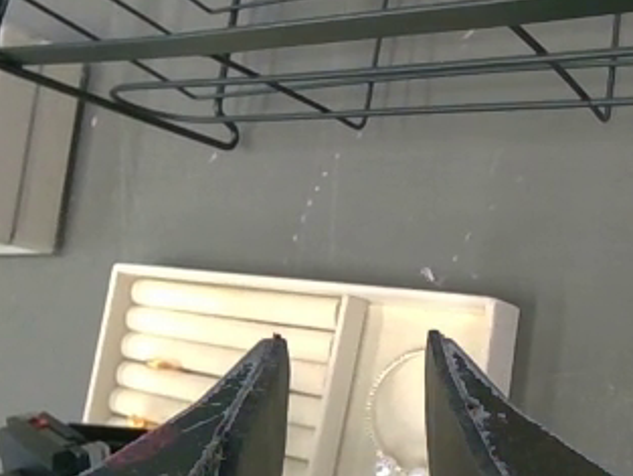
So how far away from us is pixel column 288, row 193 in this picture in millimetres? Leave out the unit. 431
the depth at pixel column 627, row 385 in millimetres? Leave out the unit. 310
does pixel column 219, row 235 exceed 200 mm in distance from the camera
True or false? true
